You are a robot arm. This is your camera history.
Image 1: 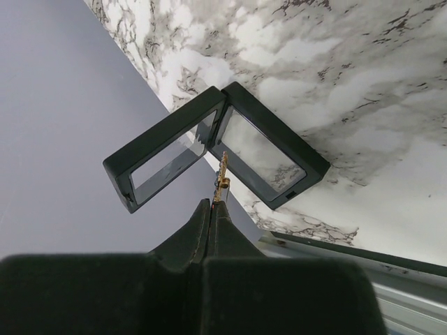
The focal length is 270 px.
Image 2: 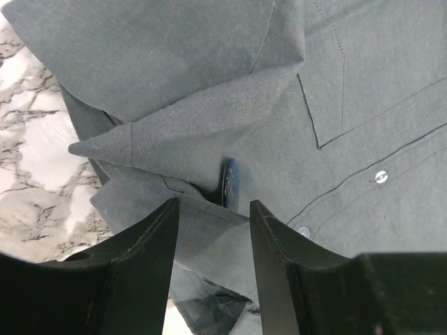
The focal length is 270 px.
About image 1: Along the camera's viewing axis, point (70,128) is 226 millimetres out.
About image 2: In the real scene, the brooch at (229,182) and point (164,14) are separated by 99 millimetres, point to point.
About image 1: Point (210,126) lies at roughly 160 millimetres from the camera.
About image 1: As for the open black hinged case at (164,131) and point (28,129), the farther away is point (28,129).
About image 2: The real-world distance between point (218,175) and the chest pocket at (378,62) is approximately 141 millimetres.
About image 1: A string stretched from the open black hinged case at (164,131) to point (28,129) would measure 153 millimetres.
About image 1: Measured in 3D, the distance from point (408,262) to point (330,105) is 123 millimetres.
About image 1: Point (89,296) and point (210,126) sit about 135 millimetres from each other.
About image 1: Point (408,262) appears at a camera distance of 170 millimetres.
